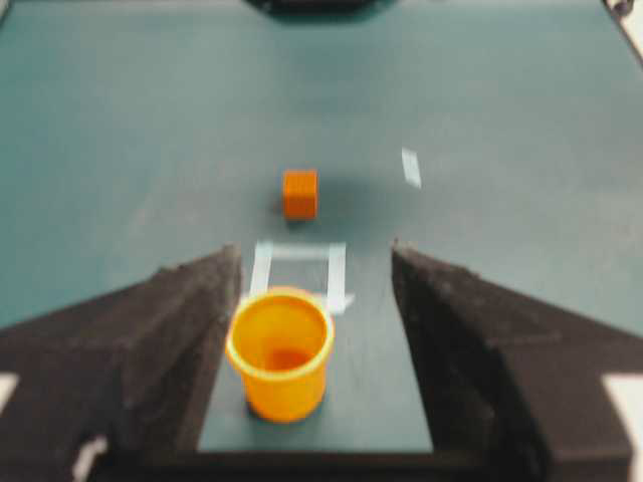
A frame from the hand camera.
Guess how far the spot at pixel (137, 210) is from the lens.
0.514m.
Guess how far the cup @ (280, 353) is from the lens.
0.386m.
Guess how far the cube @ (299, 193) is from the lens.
0.486m.
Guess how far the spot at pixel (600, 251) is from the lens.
0.466m.
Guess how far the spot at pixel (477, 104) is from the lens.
0.631m.
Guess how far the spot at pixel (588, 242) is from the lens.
0.474m.
